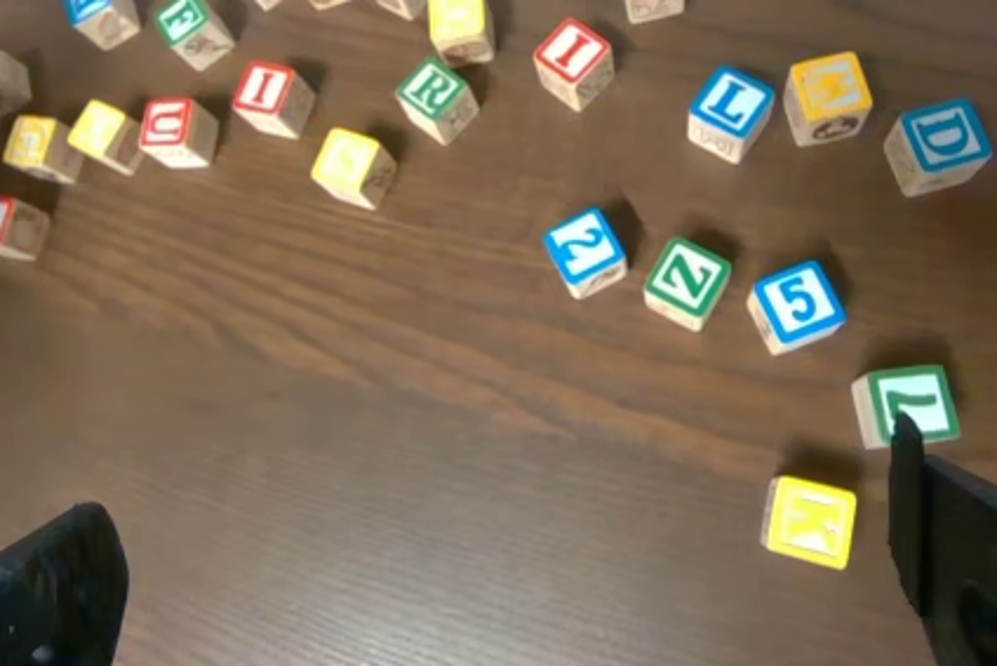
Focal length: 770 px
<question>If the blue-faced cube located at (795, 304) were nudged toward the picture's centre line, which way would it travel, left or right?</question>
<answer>left</answer>
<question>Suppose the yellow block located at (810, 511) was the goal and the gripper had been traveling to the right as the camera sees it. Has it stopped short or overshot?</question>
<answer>stopped short</answer>
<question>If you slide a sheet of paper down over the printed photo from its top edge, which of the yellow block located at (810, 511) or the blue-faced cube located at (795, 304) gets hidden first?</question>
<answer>the blue-faced cube</answer>
